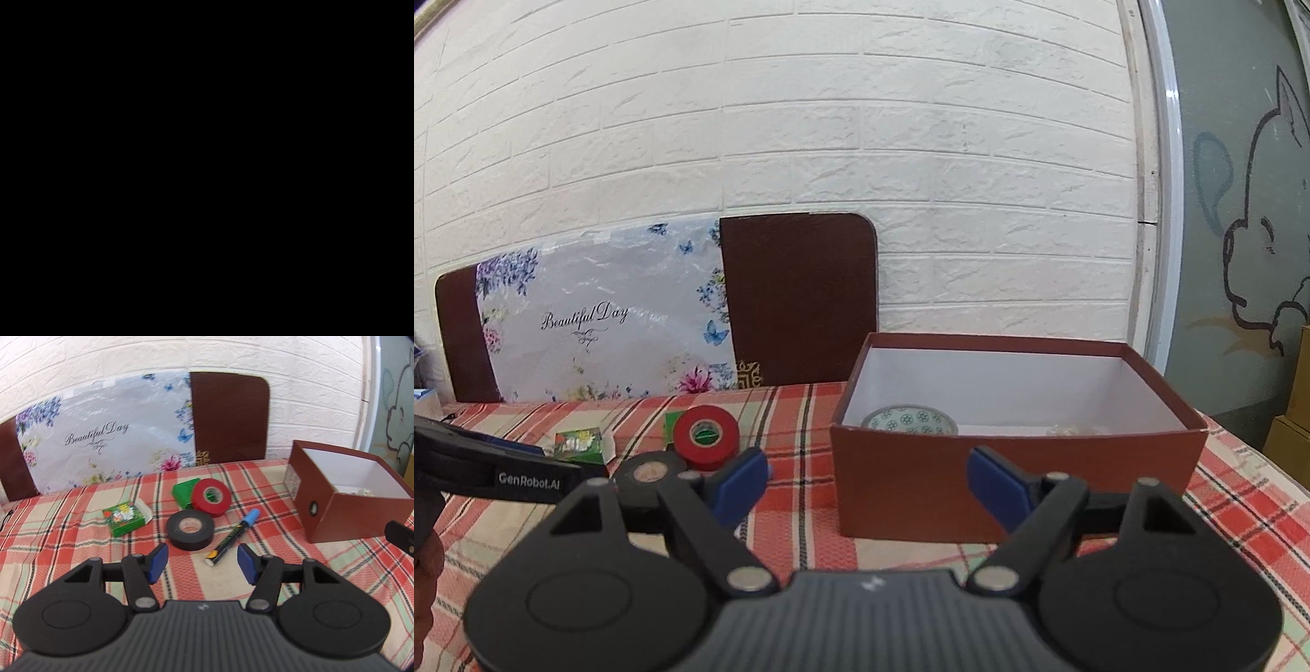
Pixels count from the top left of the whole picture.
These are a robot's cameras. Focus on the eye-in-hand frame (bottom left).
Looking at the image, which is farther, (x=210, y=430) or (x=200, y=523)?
(x=210, y=430)

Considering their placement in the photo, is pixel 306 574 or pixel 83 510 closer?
pixel 306 574

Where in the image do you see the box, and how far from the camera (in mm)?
(354,514), 217 mm

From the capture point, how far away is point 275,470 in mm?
428

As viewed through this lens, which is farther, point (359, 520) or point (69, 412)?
point (69, 412)

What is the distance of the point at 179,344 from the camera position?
319mm

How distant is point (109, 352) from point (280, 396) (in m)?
0.442

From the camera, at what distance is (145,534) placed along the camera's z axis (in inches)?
11.32

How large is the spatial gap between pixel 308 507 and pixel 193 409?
0.313m

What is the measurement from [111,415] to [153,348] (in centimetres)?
18.1

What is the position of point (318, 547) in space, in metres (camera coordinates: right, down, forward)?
(0.184, 0.071, 0.257)

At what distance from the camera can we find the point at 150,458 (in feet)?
1.444

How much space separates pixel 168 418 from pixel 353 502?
0.388m

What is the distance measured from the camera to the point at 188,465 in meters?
0.473

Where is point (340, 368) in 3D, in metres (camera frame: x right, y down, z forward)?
(0.460, -0.444, 0.392)

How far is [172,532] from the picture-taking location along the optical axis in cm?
27.4

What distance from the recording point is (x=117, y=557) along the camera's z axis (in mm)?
249

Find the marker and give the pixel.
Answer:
[234, 536]

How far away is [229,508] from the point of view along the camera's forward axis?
1.120ft
